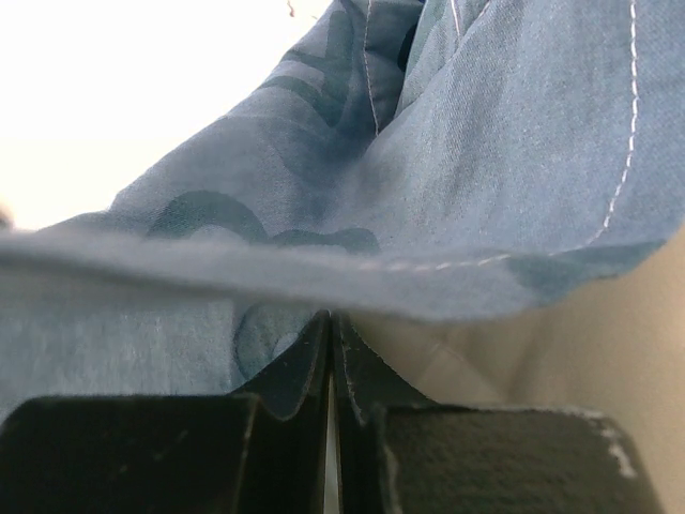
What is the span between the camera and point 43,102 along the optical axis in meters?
0.572

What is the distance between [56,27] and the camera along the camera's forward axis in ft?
1.727

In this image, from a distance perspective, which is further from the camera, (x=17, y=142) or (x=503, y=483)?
(x=17, y=142)

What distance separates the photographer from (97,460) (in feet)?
0.100

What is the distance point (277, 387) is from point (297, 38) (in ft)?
1.940

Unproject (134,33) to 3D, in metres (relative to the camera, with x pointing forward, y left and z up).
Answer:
(0.542, 0.272, 0.297)

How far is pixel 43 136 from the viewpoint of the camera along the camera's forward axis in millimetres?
596

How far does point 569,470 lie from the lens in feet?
0.100

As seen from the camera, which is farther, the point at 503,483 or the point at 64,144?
the point at 64,144

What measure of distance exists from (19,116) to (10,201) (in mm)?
145

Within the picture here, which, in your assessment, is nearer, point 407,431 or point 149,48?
point 407,431

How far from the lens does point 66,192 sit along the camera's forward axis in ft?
2.122

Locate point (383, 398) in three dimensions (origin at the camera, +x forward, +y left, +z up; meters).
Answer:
(0.074, -0.007, -0.025)

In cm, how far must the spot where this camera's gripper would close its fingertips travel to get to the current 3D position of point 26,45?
62.9

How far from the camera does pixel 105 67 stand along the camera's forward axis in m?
0.560

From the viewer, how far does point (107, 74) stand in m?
0.564

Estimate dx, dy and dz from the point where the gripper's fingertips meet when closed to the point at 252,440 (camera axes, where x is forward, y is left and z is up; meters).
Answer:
(-0.117, 0.003, 0.006)

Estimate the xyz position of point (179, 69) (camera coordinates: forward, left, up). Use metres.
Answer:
(0.573, 0.225, 0.264)

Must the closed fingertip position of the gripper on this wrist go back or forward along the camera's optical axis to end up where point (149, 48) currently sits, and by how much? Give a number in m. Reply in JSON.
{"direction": "forward", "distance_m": 0.405}

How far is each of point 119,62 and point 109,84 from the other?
0.033 meters

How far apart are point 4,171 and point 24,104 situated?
0.115m

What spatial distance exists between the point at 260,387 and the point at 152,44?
61.3 cm

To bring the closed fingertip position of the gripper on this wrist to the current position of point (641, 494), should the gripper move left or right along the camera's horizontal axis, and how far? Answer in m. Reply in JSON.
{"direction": "right", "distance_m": 0.025}

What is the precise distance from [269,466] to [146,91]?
661 mm

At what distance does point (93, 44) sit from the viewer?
1.781 ft
